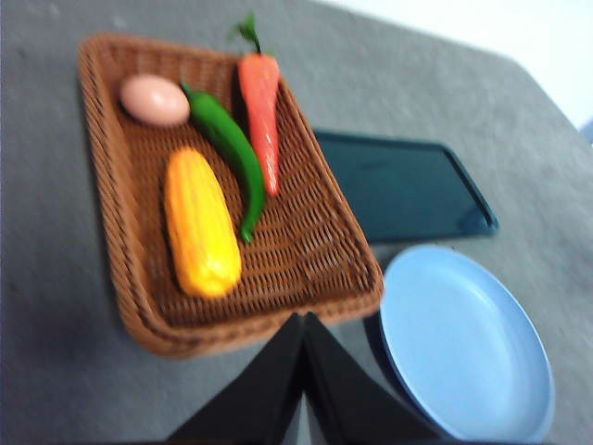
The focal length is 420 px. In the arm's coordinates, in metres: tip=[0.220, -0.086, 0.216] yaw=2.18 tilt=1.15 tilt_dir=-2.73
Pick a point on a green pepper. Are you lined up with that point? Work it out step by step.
Green pepper: pixel (228, 148)
Going straight down, the gripper lands: below the image
Gap right in the image: about -0.013 m
Gap up in the image: about 0.271 m
Image right, in the arm's axes = (cos(yaw), sin(yaw)) = (cos(2.18), sin(2.18)) = (-0.572, 0.820)
Image up, in the arm's axes = (-sin(yaw), cos(yaw)) = (-0.820, -0.572)
Move = gap right * image right + gap up * image up = -0.013 * (-0.572, 0.820) + 0.271 * (-0.820, -0.572) = (-0.215, -0.166) m
Goal = tip + move = (0.220, -0.086) + (-0.215, -0.166) = (0.005, -0.252) m
Distance to move = sqrt((-0.215)^2 + (-0.166)^2) = 0.272 m
Lined up (within 0.02 m)? 0.272 >= 0.02, so no
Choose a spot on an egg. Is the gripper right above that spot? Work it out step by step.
Egg: pixel (154, 99)
Going straight down, the gripper lands: below the image
Gap right in the image: about -0.090 m
Gap up in the image: about 0.287 m
Image right, in the arm's axes = (cos(yaw), sin(yaw)) = (cos(2.18), sin(2.18)) = (-0.572, 0.820)
Image up, in the arm's axes = (-sin(yaw), cos(yaw)) = (-0.820, -0.572)
Move = gap right * image right + gap up * image up = -0.090 * (-0.572, 0.820) + 0.287 * (-0.820, -0.572) = (-0.184, -0.238) m
Goal = tip + move = (0.220, -0.086) + (-0.184, -0.238) = (0.036, -0.324) m
Distance to move = sqrt((-0.184)^2 + (-0.238)^2) = 0.301 m
Lined up (within 0.02 m)? 0.301 >= 0.02, so no
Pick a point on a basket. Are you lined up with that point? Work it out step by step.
Basket: pixel (121, 259)
Going straight down, the gripper lands: below the image
Gap right in the image: about -0.067 m
Gap up in the image: about 0.103 m
Image right, in the arm's axes = (cos(yaw), sin(yaw)) = (cos(2.18), sin(2.18)) = (-0.572, 0.820)
Image up, in the arm's axes = (-sin(yaw), cos(yaw)) = (-0.820, -0.572)
Move = gap right * image right + gap up * image up = -0.067 * (-0.572, 0.820) + 0.103 * (-0.820, -0.572) = (-0.046, -0.114) m
Goal = tip + move = (0.220, -0.086) + (-0.046, -0.114) = (0.174, -0.200) m
Distance to move = sqrt((-0.046)^2 + (-0.114)^2) = 0.123 m
Lined up (within 0.02 m)? 0.123 >= 0.02, so no
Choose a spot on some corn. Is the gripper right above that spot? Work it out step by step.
Corn: pixel (201, 224)
Going straight down, the gripper lands: below the image
Gap right in the image: about -0.024 m
Gap up in the image: about 0.147 m
Image right, in the arm's axes = (cos(yaw), sin(yaw)) = (cos(2.18), sin(2.18)) = (-0.572, 0.820)
Image up, in the arm's axes = (-sin(yaw), cos(yaw)) = (-0.820, -0.572)
Move = gap right * image right + gap up * image up = -0.024 * (-0.572, 0.820) + 0.147 * (-0.820, -0.572) = (-0.107, -0.104) m
Goal = tip + move = (0.220, -0.086) + (-0.107, -0.104) = (0.113, -0.190) m
Distance to move = sqrt((-0.107)^2 + (-0.104)^2) = 0.149 m
Lined up (within 0.02 m)? 0.149 >= 0.02, so no
